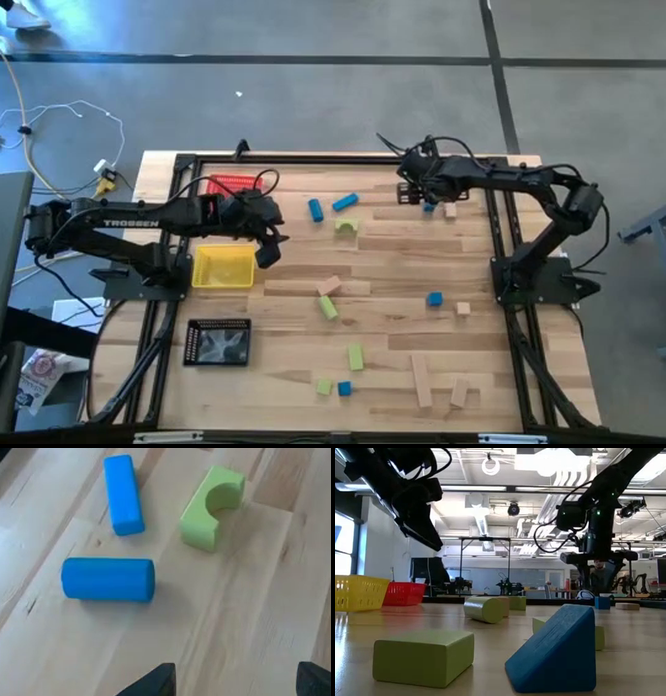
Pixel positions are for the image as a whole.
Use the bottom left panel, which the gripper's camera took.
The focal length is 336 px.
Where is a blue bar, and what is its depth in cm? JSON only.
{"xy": [123, 494], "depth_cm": 27.9}
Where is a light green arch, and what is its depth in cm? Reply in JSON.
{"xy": [213, 505], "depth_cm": 27.3}
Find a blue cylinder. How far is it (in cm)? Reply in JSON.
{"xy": [110, 579], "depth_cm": 23.7}
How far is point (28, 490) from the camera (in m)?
0.301
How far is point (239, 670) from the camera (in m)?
0.238
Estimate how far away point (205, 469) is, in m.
0.310
